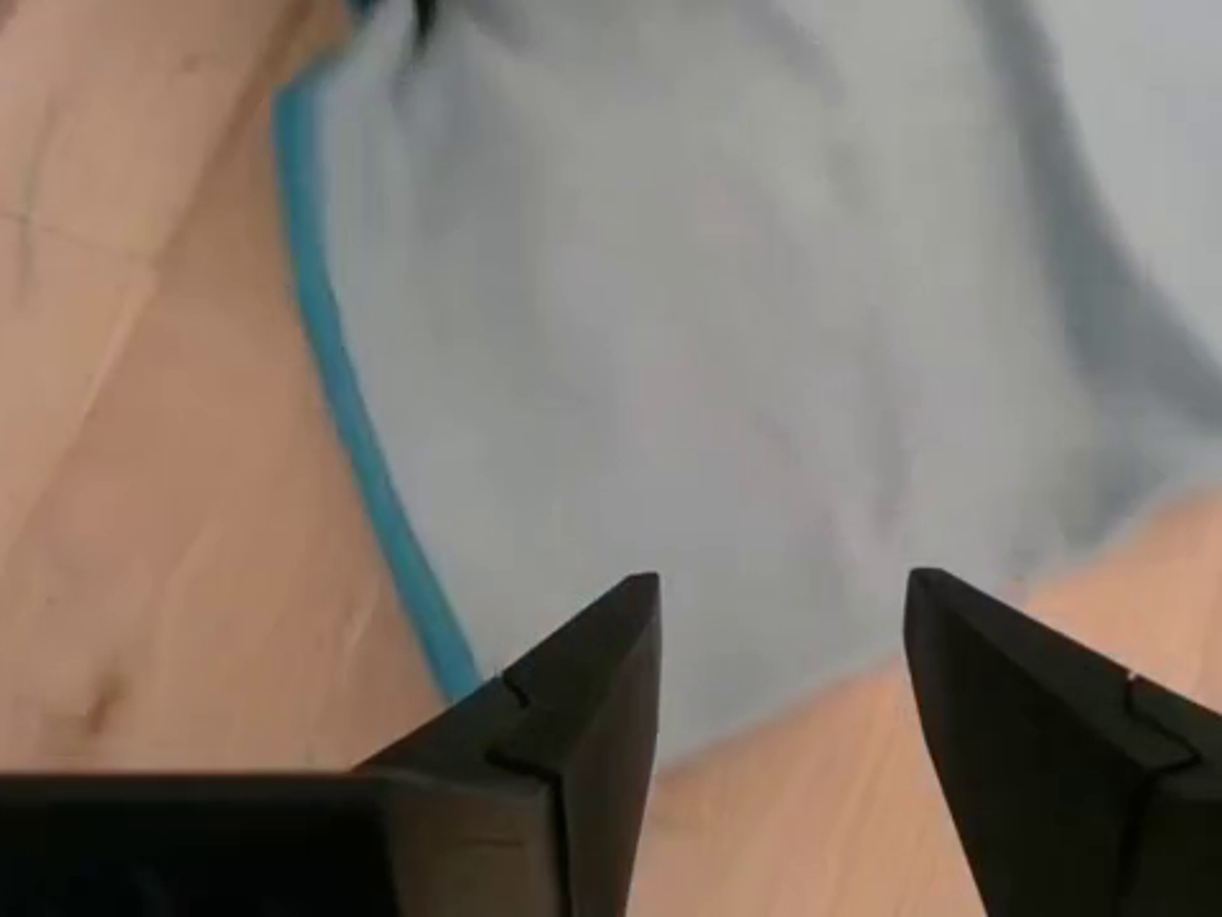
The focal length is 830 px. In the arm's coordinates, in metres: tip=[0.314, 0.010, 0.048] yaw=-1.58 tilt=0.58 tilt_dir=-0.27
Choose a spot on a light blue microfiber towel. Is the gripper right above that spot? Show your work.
Light blue microfiber towel: pixel (818, 291)
Where the gripper would land: (703, 610)
Gap right in the picture ≈ 0.025 m
Gap up in the picture ≈ 0.070 m
Picture right, in the arm's axes = (cos(yaw), sin(yaw)) = (cos(-1.58), sin(-1.58)) = (-0.009, -1.000)
Picture up, in the arm's axes = (-sin(yaw), cos(yaw)) = (1.000, -0.009)
Move = gap right × picture right + gap up × picture up = 0.025 × (-0.009, -1.000) + 0.070 × (1.000, -0.009) = (0.070, -0.026) m
Goal = tip + move = (0.314, 0.010) + (0.070, -0.026) = (0.384, -0.016) m
Distance to move = √(0.070² + (-0.026)²) = 0.075 m
Lined up (within 0.02 m)? 0.075 ≥ 0.02, so no
